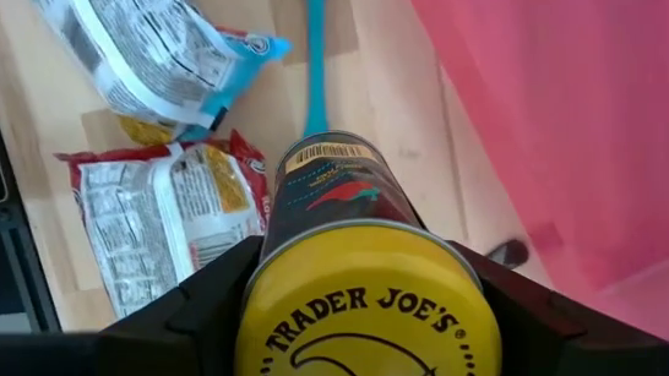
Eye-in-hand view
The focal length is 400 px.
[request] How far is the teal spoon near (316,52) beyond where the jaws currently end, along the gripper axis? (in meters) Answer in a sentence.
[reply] The approach depth from the fingertips to the teal spoon near (316,52) is about 0.149 meters.
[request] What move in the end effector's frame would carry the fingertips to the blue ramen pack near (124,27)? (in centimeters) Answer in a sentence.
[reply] Move 9.6 centimeters to the left, 6.1 centimeters up and 9.6 centimeters forward.
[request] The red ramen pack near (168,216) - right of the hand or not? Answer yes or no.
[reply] no
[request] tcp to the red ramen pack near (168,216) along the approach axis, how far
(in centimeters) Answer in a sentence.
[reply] Depth-wise, along the approach, the red ramen pack near (168,216) lies in front of the fingers by 9.0 centimeters.
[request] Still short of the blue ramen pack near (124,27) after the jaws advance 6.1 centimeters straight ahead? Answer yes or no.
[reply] yes
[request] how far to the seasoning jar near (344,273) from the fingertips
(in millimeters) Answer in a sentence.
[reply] The seasoning jar near (344,273) is located 46 millimeters from the end effector's fingertips.
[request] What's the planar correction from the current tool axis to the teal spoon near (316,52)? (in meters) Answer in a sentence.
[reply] The gripper should go 0.010 meters to the left and 0.049 meters up.
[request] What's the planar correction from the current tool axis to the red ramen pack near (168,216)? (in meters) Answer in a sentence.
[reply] Move the gripper 0.085 meters to the left and 0.029 meters down.
